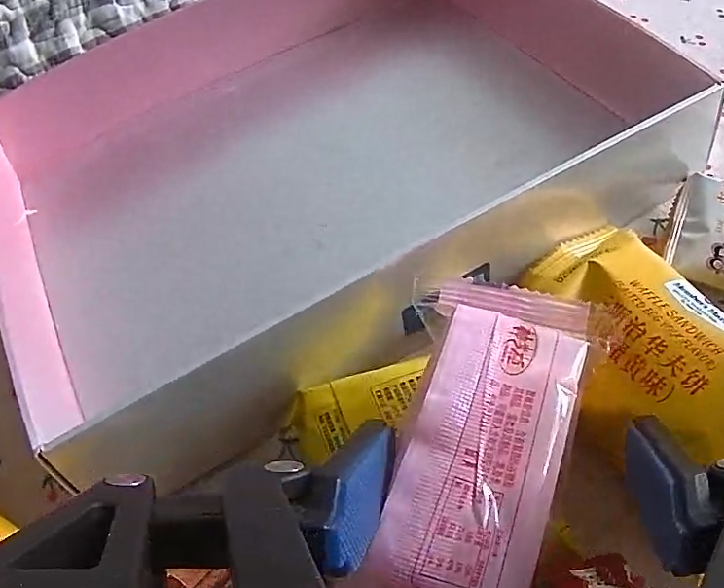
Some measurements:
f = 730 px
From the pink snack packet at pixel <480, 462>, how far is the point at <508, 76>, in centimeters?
22.5
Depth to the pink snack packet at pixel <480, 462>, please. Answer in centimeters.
14.7
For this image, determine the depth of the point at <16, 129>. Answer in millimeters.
312
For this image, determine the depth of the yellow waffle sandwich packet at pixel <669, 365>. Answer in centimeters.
17.0
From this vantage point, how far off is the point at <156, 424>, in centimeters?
19.2
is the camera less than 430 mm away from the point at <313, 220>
Yes.
